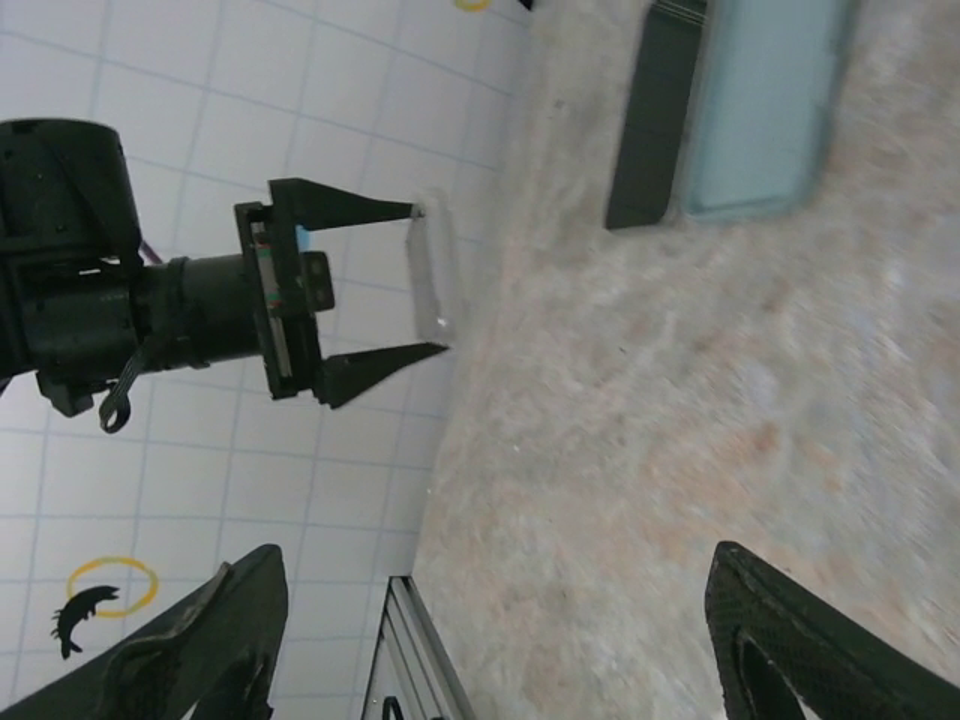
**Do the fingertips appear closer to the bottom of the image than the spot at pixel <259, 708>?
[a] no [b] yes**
a

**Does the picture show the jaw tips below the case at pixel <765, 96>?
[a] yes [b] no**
a

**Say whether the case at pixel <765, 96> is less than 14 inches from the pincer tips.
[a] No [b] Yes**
b

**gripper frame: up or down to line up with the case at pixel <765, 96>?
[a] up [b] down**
a

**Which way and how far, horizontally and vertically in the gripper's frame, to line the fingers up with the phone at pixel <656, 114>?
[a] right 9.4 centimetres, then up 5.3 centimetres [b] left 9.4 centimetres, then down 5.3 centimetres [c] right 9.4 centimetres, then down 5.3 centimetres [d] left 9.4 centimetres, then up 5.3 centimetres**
a

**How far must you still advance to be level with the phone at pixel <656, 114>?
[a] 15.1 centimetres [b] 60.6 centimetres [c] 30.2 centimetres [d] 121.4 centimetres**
c

